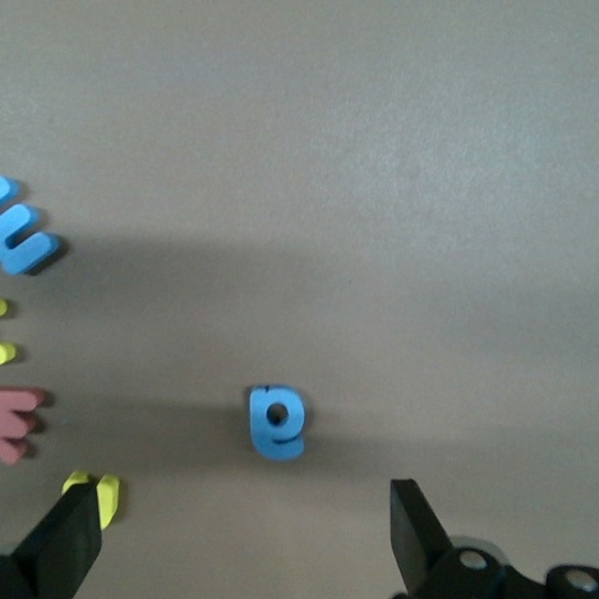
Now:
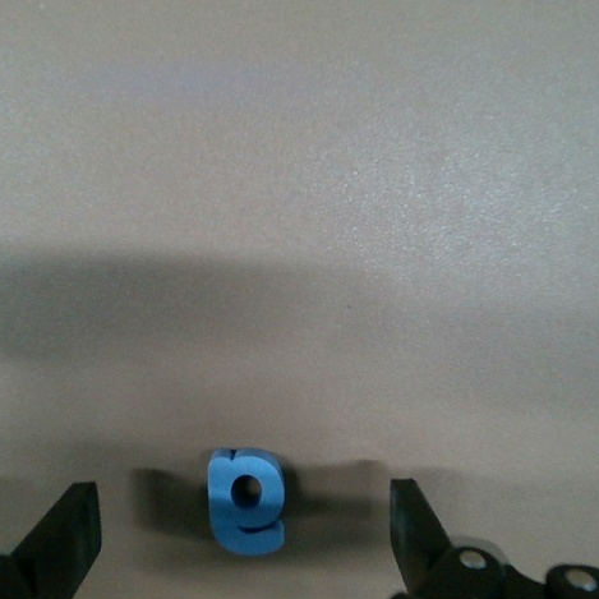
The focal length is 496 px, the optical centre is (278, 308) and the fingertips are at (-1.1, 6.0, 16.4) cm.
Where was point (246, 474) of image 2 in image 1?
[277, 402]
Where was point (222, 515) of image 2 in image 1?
[260, 432]
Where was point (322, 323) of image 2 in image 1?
[331, 294]
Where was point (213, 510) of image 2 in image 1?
[253, 428]
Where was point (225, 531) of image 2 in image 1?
[261, 443]
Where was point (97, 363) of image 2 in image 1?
[166, 325]
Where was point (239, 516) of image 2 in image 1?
[271, 432]
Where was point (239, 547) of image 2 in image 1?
[271, 454]
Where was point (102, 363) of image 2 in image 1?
[169, 325]
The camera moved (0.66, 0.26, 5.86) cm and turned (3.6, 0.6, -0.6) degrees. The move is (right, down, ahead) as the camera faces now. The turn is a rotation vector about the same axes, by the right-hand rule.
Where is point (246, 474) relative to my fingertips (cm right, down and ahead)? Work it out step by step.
Match in image 1: (277, 402)
Lens distortion: small
Corrected for the turn = (277, 402) rotated by (-3.6, -0.6, 0.6) degrees = (271, 435)
Parallax in y = 435 − 474 = -39 px
Pixels from centre = 435 − 308 = 127 px
Depth = (focal length × move down − pixels from centre × move ahead) / parallax = (496 × 0.26 − 127 × 5.86) / (-39) = (128.96 − 744.22) / (-39) = -615.26 / (-39) = 15.8 cm
Right of the camera = (x − centre x) × depth / focal length = (246 − 278) × 15.8 / 496 = -1.0 cm
Down from the camera = (y − centre y) × depth / focal length = (474 − 308) × 15.8 / 496 = 5.3 cm
From the fingertips = (right, down, depth) − fingertips = (-1.0, 5.3, 15.8) − (-1.1, 6.0, 16.4) = (0.1, -0.7, -0.6) cm
If I closed now, would that point be between the fingertips? yes
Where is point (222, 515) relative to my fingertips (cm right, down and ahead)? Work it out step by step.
Match in image 1: (260, 432)
Lens distortion: small
Corrected for the turn = (260, 432) rotated by (-3.6, -0.6, 0.6) degrees = (253, 466)
Parallax in y = 466 − 515 = -49 px
Pixels from centre = 466 − 308 = 158 px
Depth = (focal length × move down − pixels from centre × move ahead) / parallax = (496 × 0.26 − 158 × 5.86) / (-49) = (128.96 − 925.88) / (-49) = -796.92 / (-49) = 16.3 cm
Right of the camera = (x − centre x) × depth / focal length = (222 − 278) × 16.3 / 496 = -1.8 cm
Down from the camera = (y − centre y) × depth / focal length = (515 − 308) × 16.3 / 496 = 6.8 cm
From the fingertips = (right, down, depth) − fingertips = (-1.8, 6.8, 16.3) − (-1.1, 6.0, 16.4) = (-0.7, 0.8, -0.1) cm
If I closed now, would that point be between the fingertips? yes
